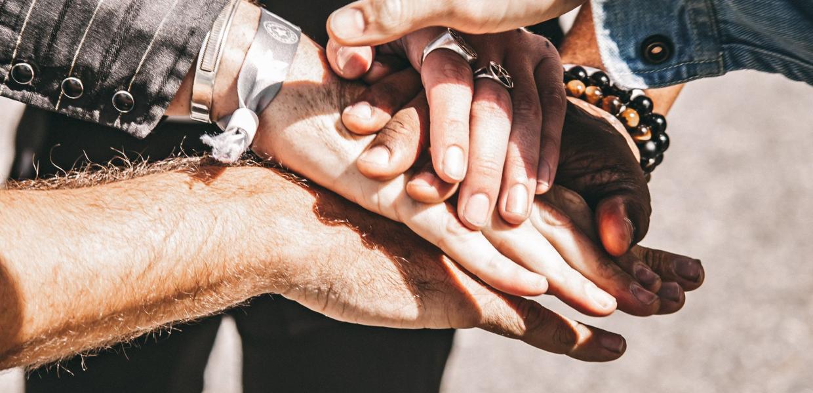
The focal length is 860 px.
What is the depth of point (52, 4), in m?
0.315
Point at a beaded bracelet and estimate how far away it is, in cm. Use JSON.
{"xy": [623, 111], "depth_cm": 41.2}
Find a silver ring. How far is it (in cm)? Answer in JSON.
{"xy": [450, 44], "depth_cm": 34.3}
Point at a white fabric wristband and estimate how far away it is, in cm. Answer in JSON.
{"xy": [256, 85], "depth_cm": 33.4}
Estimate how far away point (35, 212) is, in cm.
29.0
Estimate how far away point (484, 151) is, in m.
0.326
